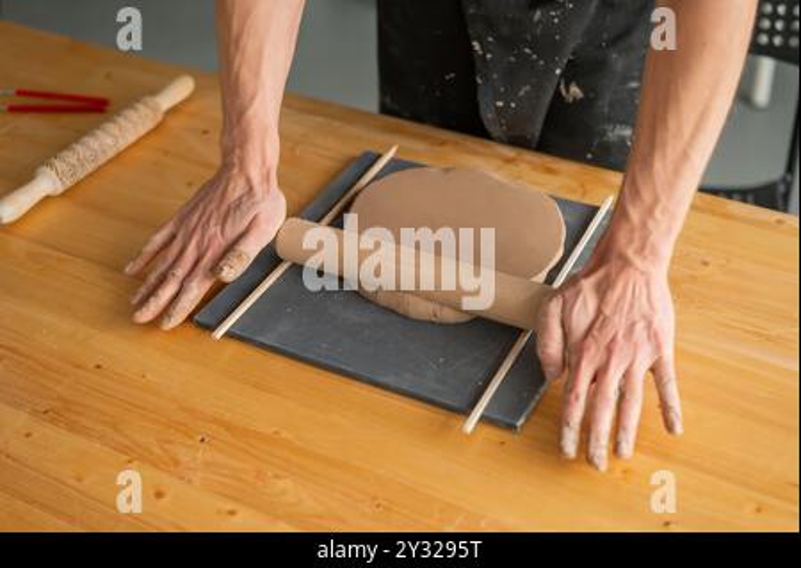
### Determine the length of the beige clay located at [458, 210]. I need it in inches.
7.7 in.

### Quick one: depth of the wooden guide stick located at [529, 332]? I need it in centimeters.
140.9 cm.

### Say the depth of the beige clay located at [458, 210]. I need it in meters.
1.500 m.

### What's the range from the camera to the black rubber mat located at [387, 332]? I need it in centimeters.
140.8 cm.

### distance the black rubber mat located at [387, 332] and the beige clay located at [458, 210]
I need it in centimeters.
15.6 cm.

